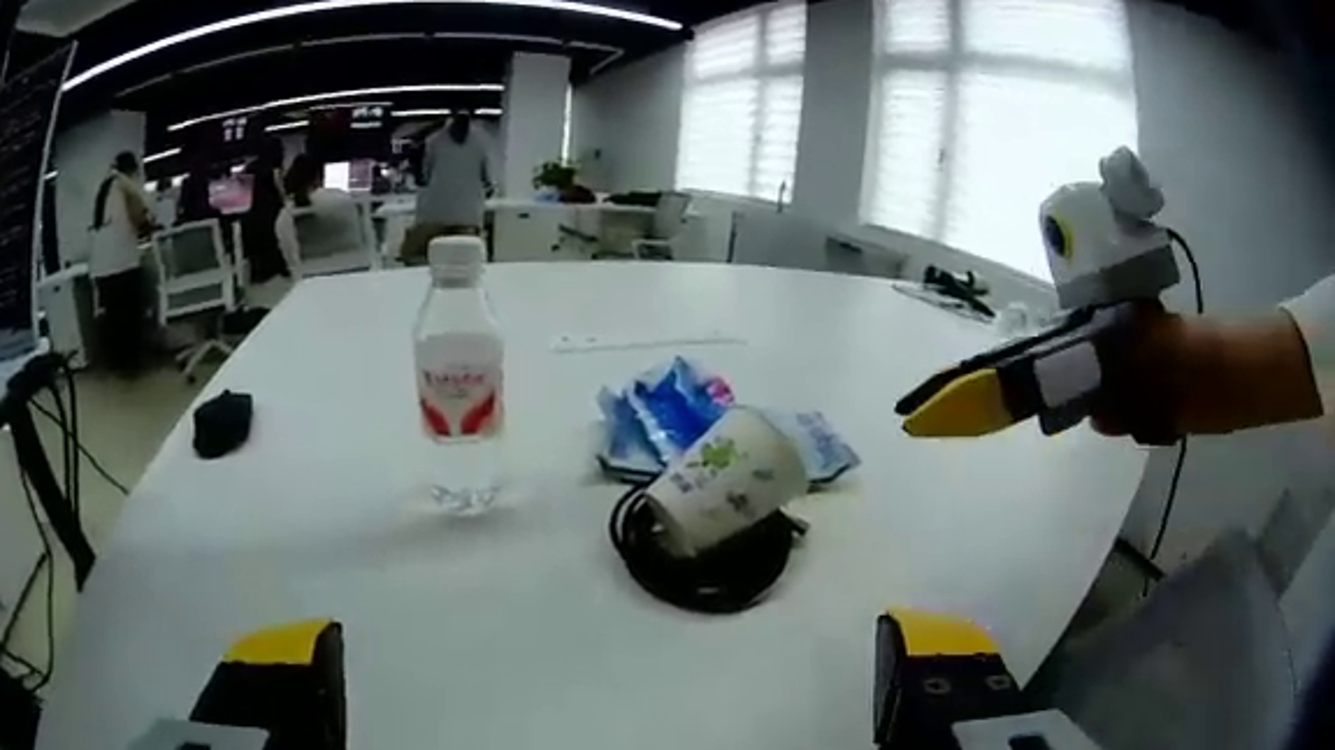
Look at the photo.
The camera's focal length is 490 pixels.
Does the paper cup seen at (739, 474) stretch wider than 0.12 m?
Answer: nope
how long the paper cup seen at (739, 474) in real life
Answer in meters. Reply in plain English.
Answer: It comes to about 0.086 m.
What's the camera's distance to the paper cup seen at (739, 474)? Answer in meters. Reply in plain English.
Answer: It's roughly 0.264 m from the lens.
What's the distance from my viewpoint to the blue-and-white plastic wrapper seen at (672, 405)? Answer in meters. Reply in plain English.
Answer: Its depth is about 0.422 m.
